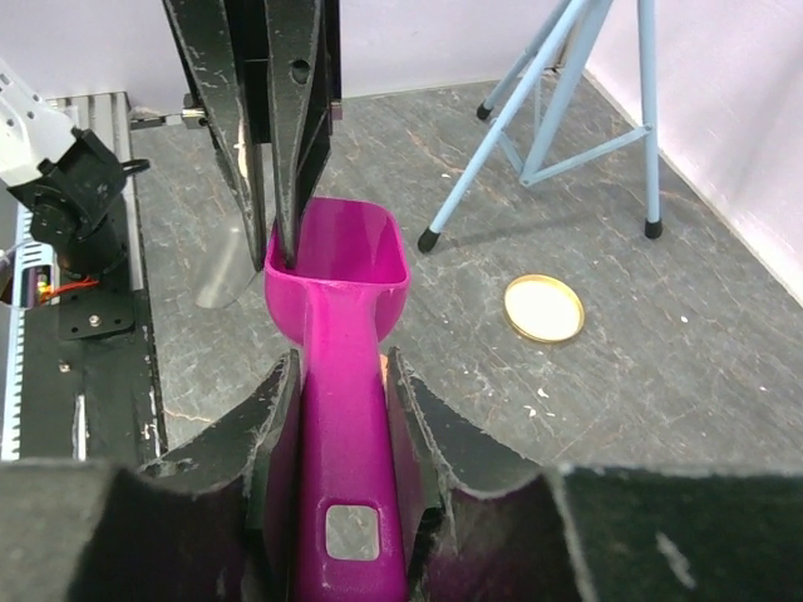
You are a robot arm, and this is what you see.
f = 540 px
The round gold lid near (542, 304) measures 8.7 cm across.
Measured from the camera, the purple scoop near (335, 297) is 15.7 cm away.
